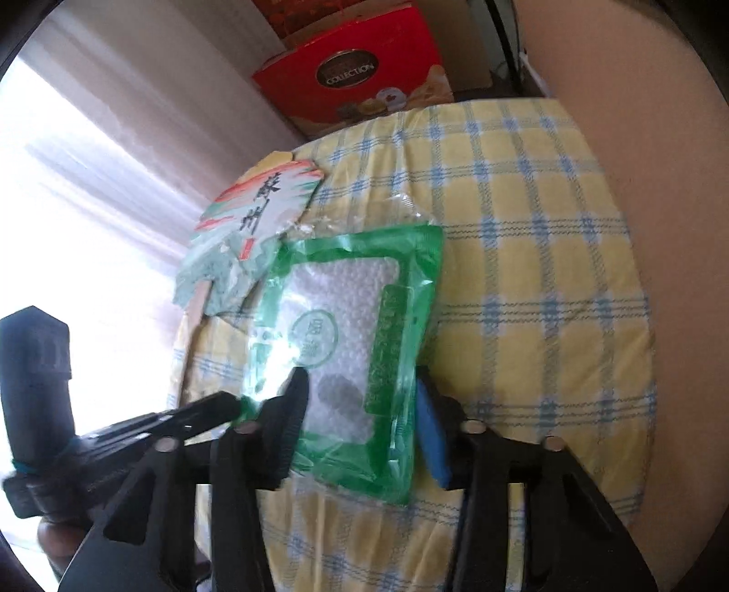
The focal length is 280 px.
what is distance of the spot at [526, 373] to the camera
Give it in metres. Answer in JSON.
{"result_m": 0.103}
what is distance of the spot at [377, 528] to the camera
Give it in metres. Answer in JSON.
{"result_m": 0.101}
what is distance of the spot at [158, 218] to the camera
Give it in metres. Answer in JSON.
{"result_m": 0.298}
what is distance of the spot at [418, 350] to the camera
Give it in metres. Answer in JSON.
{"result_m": 0.120}
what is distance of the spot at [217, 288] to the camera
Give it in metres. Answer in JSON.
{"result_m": 0.218}
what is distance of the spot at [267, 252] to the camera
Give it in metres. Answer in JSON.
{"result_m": 0.201}
